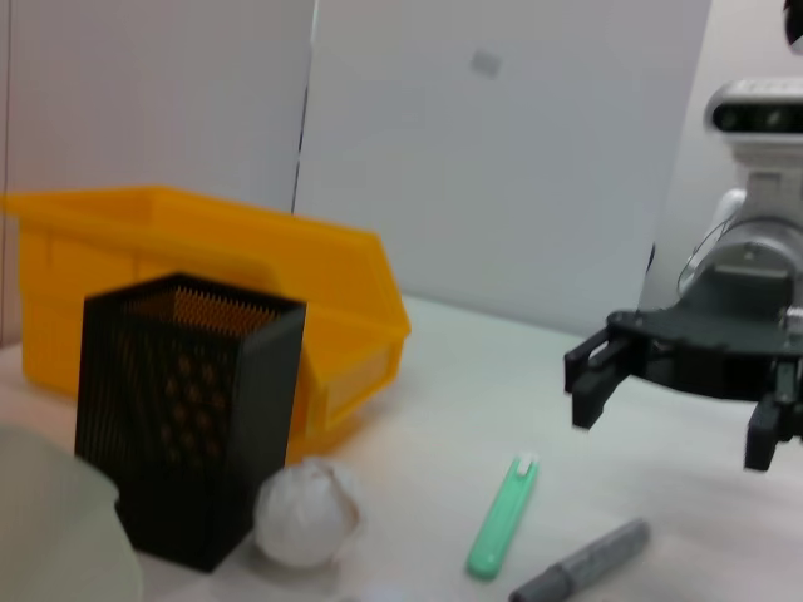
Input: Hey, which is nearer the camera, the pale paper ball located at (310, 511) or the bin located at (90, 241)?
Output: The pale paper ball.
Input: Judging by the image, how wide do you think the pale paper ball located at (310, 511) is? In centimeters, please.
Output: Approximately 4.5 centimeters.
